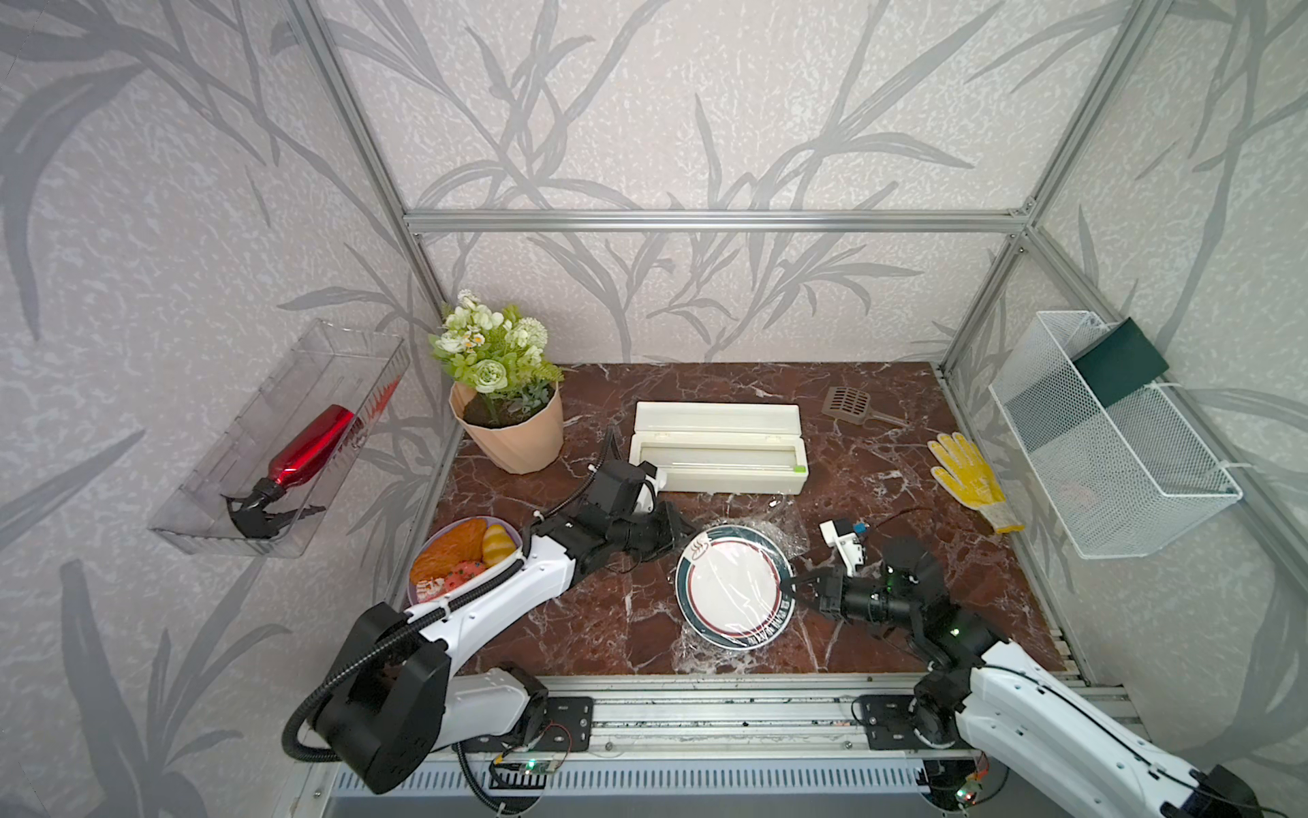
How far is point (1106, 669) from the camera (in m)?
0.818
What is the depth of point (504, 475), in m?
1.033
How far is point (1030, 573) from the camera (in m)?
0.942
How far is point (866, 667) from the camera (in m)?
0.805
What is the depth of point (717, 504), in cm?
99.2
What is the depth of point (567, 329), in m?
1.190
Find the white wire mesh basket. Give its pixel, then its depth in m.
(1140, 481), 0.613 m
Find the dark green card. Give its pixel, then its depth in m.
(1120, 361), 0.742 m
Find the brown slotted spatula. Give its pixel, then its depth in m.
(852, 405), 1.122 m
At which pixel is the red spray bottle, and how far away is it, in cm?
(323, 437), 65.5 cm
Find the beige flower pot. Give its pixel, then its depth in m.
(532, 444), 0.917 m
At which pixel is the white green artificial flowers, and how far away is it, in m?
(494, 356), 0.856 m
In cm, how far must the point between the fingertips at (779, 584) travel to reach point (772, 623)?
5.7
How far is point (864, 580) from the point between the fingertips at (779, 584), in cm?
12.7
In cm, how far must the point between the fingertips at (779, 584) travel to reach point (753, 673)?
16.5
